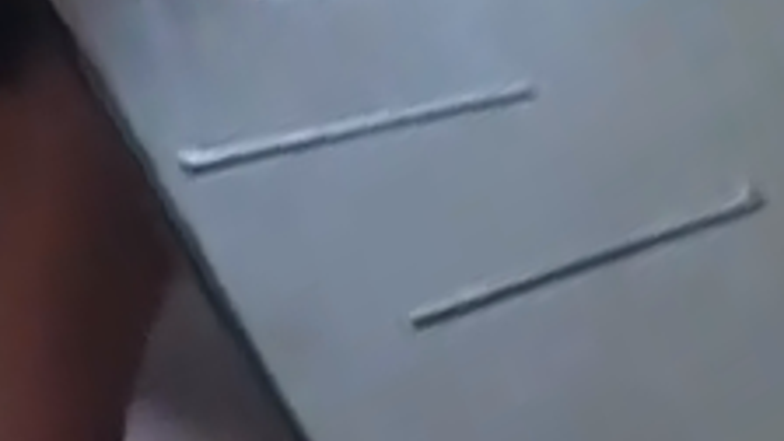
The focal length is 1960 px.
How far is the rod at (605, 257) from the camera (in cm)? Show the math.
Opposite edges: (411, 327), (761, 194)
Actual span ≈ 10.7 cm
Span in pixels = √((761 − 411)² + (327 − 194)²) = 374 px
Depth = focal length × actual span / span in pixels = 1960 × 10.7 / 374 = 56.1 cm
